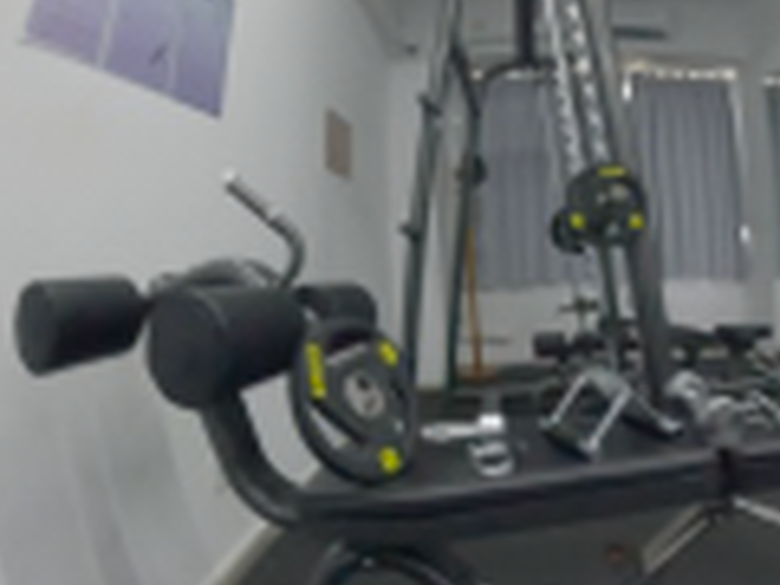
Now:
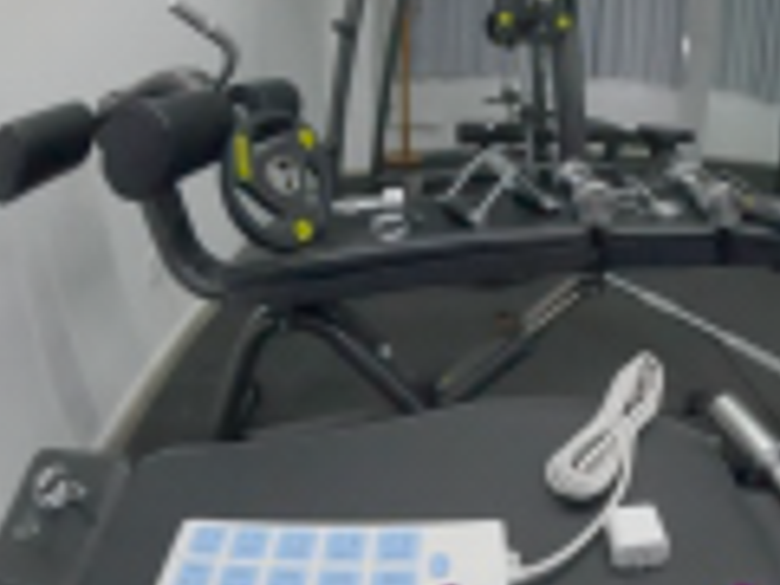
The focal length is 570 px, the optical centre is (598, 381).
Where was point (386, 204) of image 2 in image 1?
[483, 432]
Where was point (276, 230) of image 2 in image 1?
[358, 458]
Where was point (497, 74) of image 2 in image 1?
[566, 281]
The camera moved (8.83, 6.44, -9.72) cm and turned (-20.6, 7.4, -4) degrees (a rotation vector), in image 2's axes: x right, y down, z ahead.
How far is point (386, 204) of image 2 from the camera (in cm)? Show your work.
In image 1: (483, 432)
Lens distortion: too large to triangulate
Depth ~ 92.3 cm
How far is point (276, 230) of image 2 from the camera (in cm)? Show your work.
In image 1: (358, 458)
Lens distortion: too large to triangulate
Depth ~ 80.2 cm
